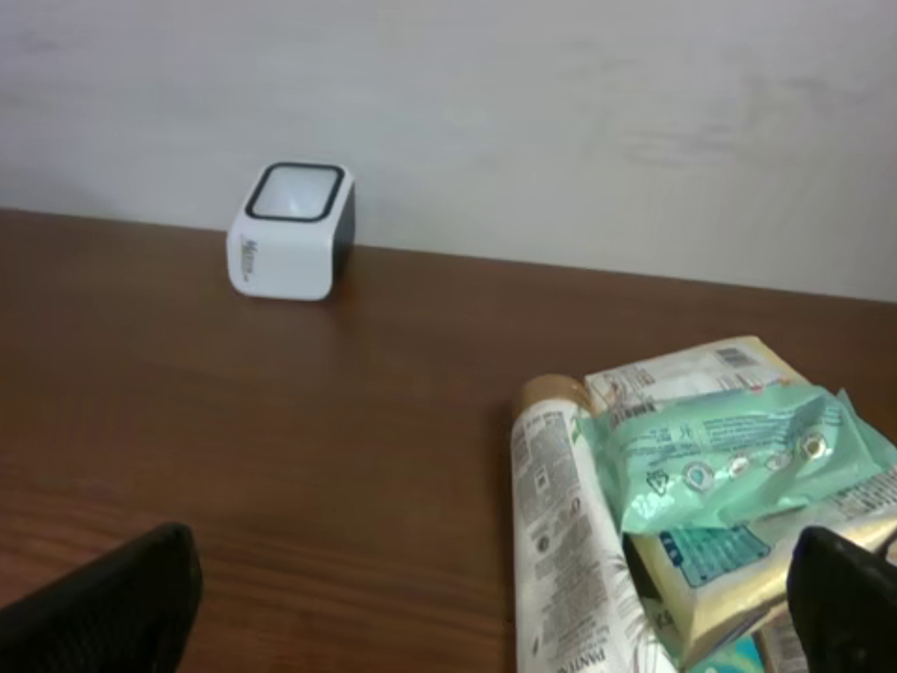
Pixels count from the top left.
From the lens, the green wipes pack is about 259 millimeters away.
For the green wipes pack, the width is 59 millimeters.
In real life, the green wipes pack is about 114 millimeters long.
